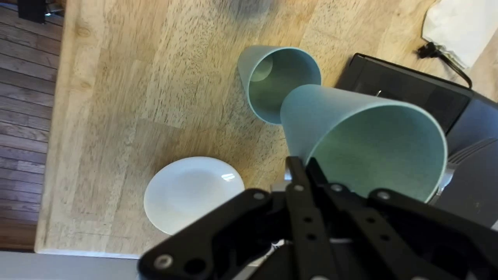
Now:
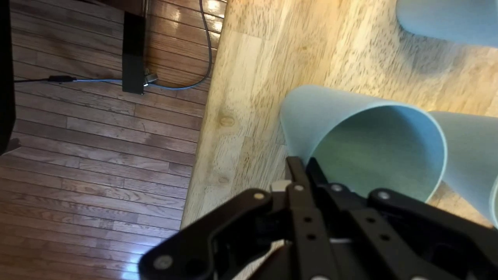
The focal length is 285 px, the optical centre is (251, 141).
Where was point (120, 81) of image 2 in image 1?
[15, 7]
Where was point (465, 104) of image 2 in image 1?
[281, 42]
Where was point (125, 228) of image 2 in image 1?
[31, 169]
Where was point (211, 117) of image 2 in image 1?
[68, 27]
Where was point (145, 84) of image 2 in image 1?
[47, 14]
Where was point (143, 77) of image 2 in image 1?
[44, 5]
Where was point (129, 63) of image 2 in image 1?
out of view
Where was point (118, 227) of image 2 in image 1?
[23, 167]
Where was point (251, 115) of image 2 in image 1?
[106, 30]
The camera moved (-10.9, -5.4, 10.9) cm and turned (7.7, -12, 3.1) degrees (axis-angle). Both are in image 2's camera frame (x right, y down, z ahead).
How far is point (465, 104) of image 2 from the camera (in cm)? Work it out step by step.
In image 1: (281, 42)
Lens distortion: small
Without the rotation = (281, 42) rotated by (-7.7, 12, -3.1) degrees = (337, 77)
Disparity in x = 337 − 465 = -128 px
Pixels from centre = 337 − 251 = 86 px
Depth = (focal length × move right − pixels from centre × move ahead) ÷ disparity = (285 × (-10.9) − 86 × 10.9) ÷ (-128) = (-3106.5 − 937.4) ÷ (-128) = -4043.9 ÷ (-128) = 31.6 cm
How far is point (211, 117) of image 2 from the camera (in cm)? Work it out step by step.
In image 1: (68, 27)
Lens distortion: small
Without the rotation = (68, 27) rotated by (-7.7, 12, -3.1) degrees = (144, 85)
Disparity in x = 144 − 211 = -67 px
Pixels from centre = 144 − 251 = -107 px
Depth = (focal length × move right − pixels from centre × move ahead) ÷ disparity = (285 × (-10.9) − (-107) × 10.9) ÷ (-67) = (-3106.5 − (-1166.3)) ÷ (-67) = -1940.2 ÷ (-67) = 29.0 cm
